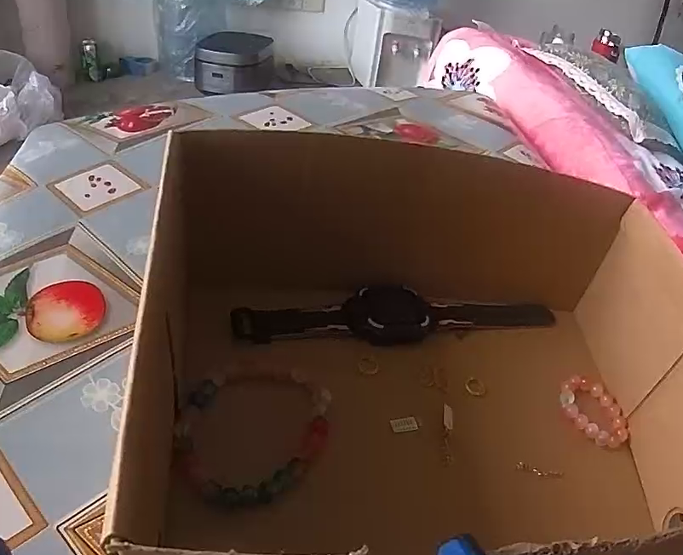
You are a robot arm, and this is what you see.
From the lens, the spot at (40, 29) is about 158 cm away.
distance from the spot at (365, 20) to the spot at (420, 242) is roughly 191 cm
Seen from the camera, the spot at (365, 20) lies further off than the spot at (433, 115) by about 131 cm.
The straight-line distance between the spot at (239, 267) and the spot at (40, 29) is 187 cm.
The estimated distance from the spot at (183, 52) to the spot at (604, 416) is 191 cm.
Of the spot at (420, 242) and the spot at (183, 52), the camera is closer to the spot at (420, 242).
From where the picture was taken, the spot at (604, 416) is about 32 cm away.
